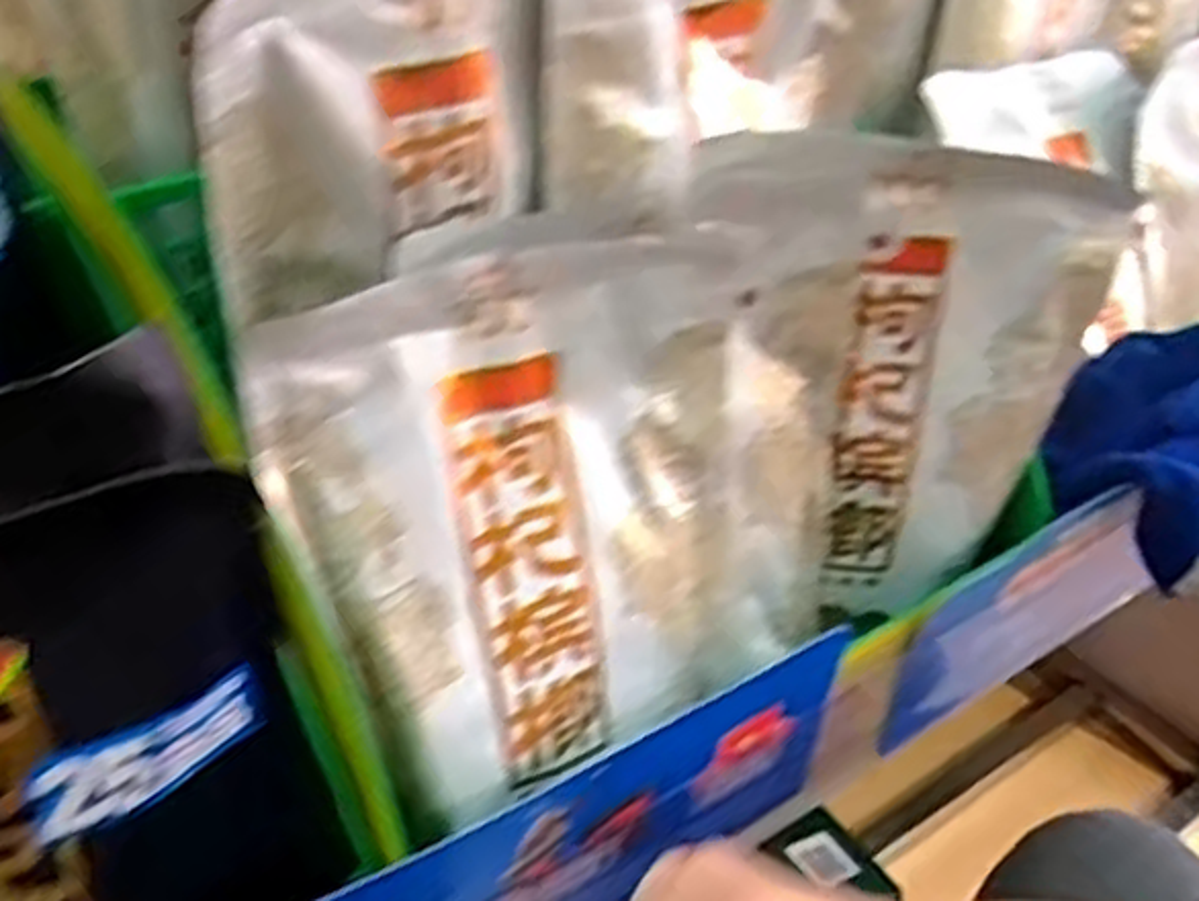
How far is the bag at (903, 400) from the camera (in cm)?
46.1
